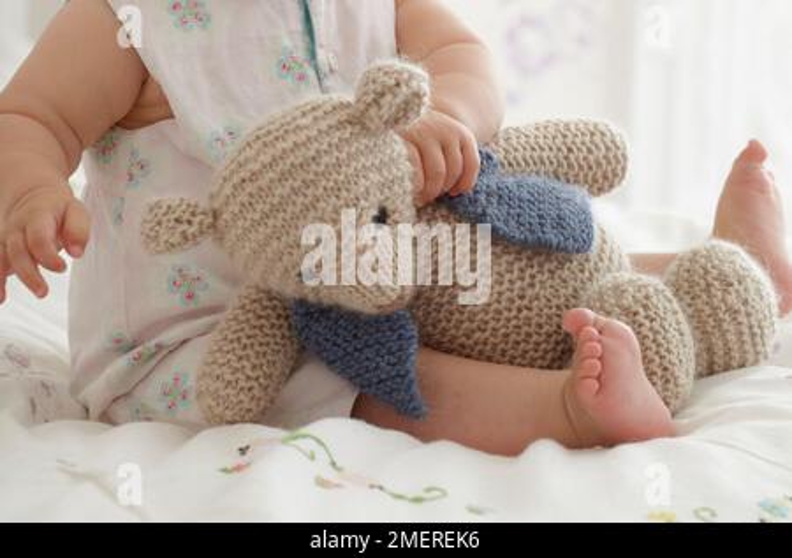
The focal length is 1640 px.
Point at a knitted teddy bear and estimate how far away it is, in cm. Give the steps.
Pixel: (523, 279)
Edge pixels: (148, 215), (771, 300)
Size in pixels = √((771 - 148)² + (300 - 215)²) = 629 px
Real size ≈ 43.0 cm
Distance = focal length · real size / size in pixels = 1640 · 43.0 / 629 = 112.1 cm
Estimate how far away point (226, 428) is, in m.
1.08
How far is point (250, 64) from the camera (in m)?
1.26
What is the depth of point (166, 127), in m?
1.26
